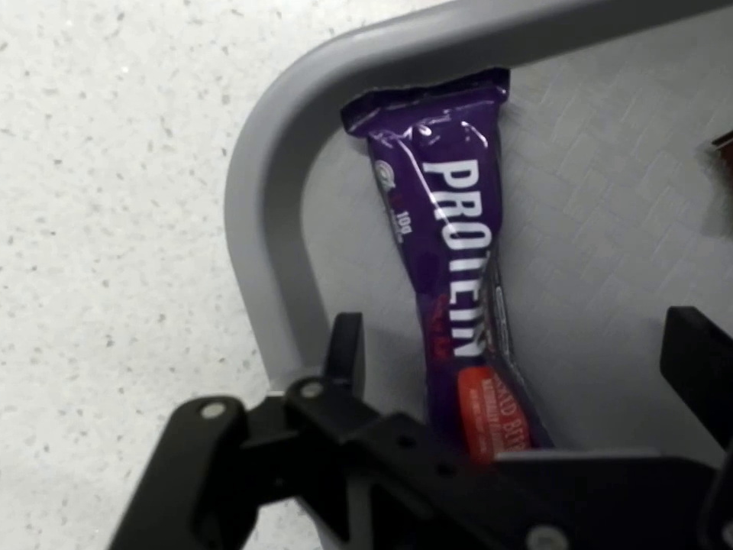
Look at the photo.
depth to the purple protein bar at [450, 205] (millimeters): 155
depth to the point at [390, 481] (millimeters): 85
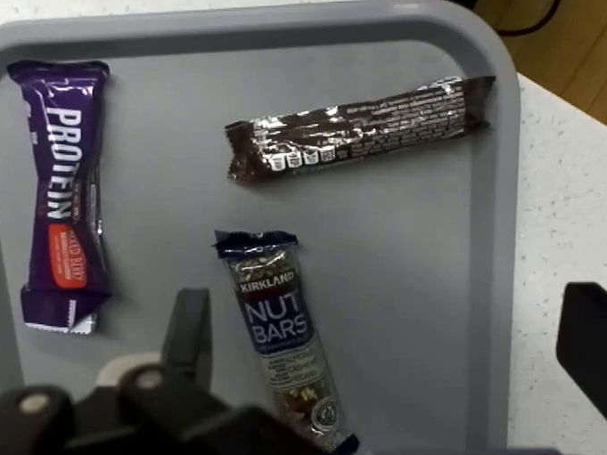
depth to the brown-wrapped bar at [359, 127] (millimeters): 329
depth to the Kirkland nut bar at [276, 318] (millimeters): 360
